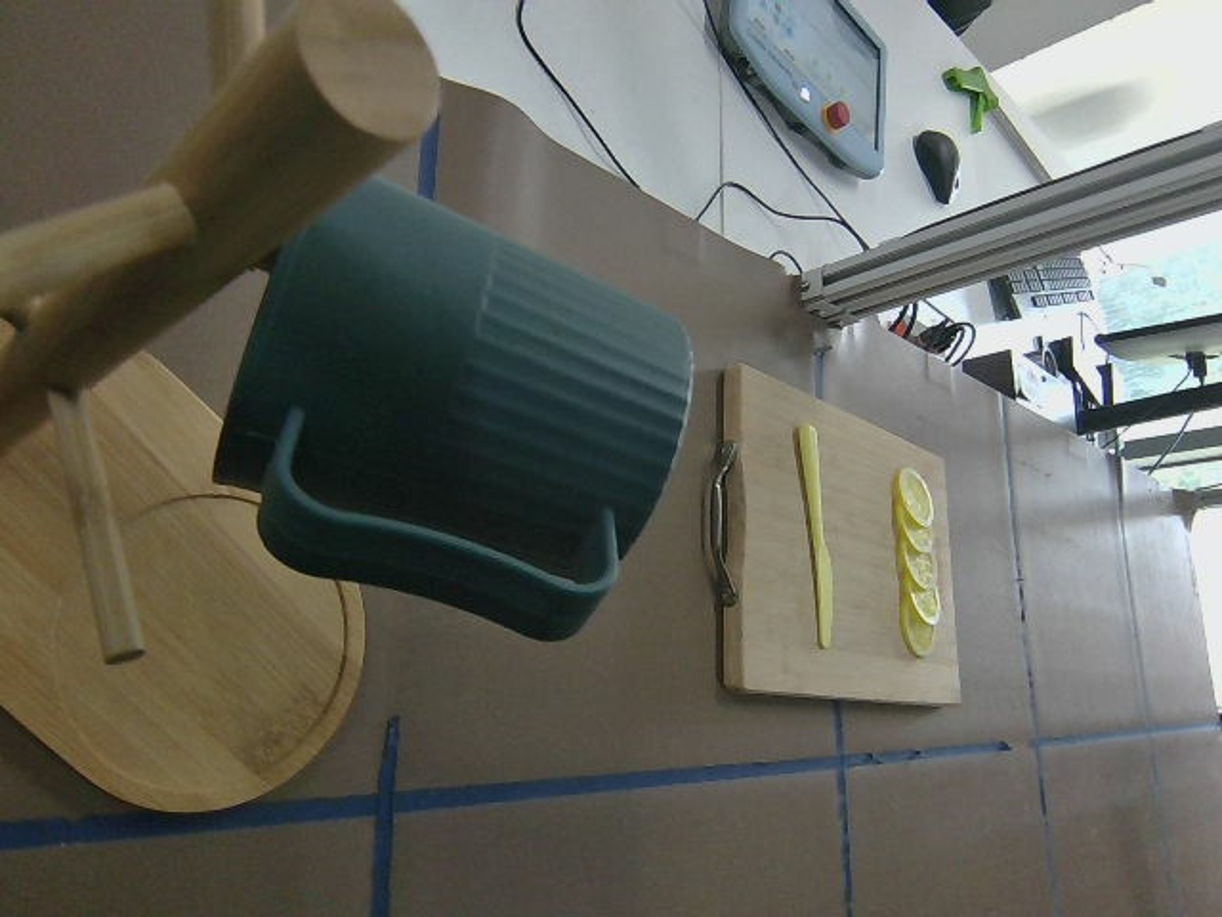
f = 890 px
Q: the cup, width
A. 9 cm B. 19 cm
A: A
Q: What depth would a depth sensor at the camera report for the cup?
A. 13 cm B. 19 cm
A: B
